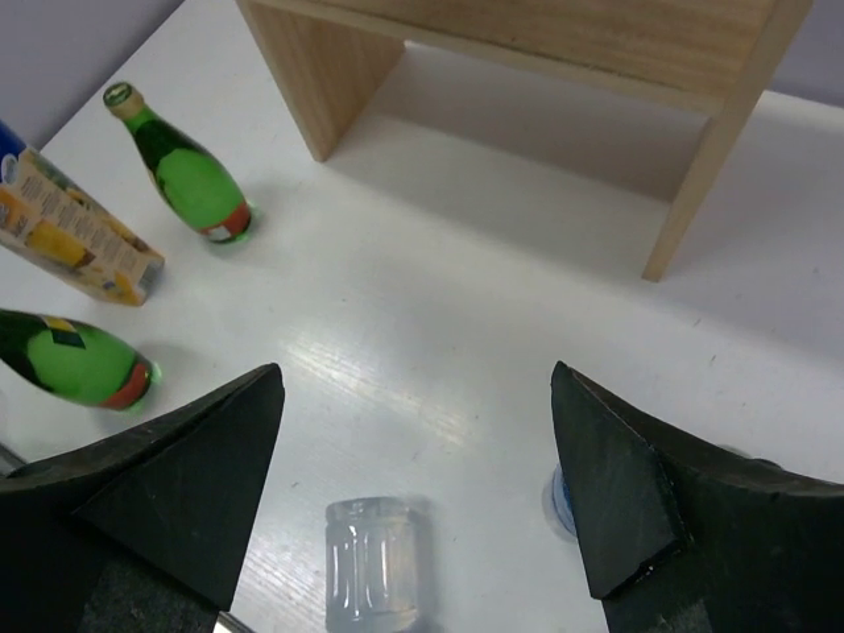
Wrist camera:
**How far is the cap laterally from where the fingertips are?
A: 24.7 cm to the right
B: 24.7 cm to the left**
B

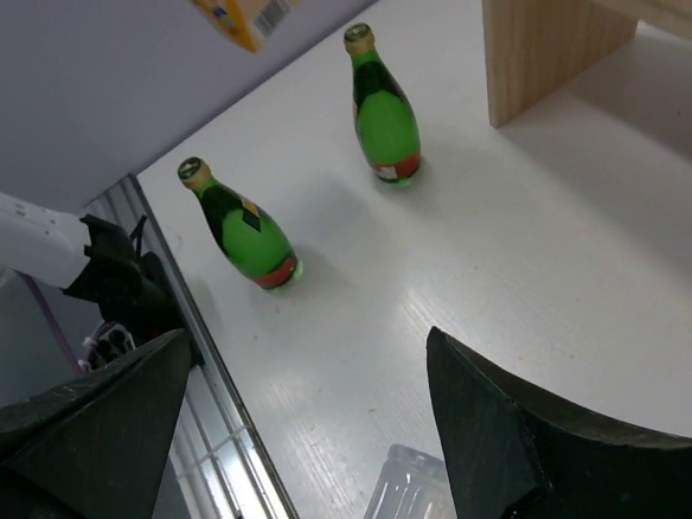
**How far is the green bottle located at (250, 239) laterally from where the fingertips are?
A: 7.1 cm to the left
B: 7.1 cm to the right**
A

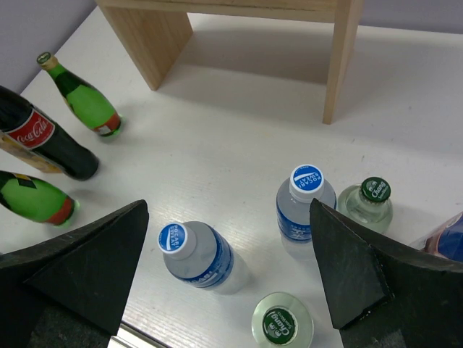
**How far is the Coca-Cola bottle located at (24, 123) laterally from where the fingertips are?
A: 31.2 cm to the right
B: 31.2 cm to the left**
B

